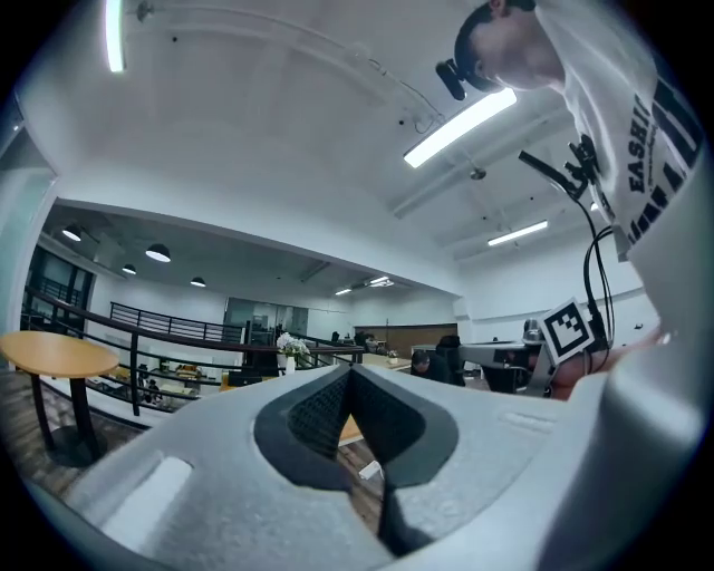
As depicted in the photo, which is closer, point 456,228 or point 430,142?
point 430,142

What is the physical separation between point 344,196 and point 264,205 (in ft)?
4.170

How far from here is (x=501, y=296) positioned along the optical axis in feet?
11.689

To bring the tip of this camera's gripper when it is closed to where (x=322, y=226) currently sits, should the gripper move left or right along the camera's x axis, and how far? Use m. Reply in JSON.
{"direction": "left", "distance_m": 0.417}

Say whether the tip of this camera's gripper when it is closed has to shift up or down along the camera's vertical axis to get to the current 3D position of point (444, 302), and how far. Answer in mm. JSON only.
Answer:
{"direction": "down", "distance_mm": 591}

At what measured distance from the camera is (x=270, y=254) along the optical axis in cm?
529.6

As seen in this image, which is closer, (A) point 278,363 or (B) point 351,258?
(B) point 351,258

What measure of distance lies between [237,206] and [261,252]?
12.723 ft

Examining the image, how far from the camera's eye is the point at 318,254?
2.142 meters

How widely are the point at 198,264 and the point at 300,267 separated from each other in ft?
13.344

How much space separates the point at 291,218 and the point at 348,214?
0.924 m

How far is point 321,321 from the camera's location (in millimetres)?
7033

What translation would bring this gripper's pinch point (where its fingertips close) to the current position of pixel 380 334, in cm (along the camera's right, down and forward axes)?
(112.5, 204.2, 651.0)

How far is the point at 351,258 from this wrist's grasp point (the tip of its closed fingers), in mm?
2287

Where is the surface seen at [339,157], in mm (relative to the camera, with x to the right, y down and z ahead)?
(-207, -1955, 2283)

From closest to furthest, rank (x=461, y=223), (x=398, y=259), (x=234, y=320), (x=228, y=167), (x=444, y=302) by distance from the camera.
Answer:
(x=228, y=167) < (x=398, y=259) < (x=461, y=223) < (x=444, y=302) < (x=234, y=320)

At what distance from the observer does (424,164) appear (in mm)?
2260

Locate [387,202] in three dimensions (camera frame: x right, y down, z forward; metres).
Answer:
(0.688, -1.594, 3.128)

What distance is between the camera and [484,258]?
400.0 cm

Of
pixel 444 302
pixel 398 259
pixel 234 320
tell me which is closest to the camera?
pixel 398 259

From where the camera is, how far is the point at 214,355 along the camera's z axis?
5.353 m

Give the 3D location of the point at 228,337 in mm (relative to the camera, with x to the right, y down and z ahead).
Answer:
(-5004, 2208, 5694)

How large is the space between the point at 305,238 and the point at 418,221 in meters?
2.630

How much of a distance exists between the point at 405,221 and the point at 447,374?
9.582 ft

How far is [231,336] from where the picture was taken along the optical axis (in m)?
5.787

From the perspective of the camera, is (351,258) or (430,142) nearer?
(430,142)

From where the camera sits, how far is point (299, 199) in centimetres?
210.2
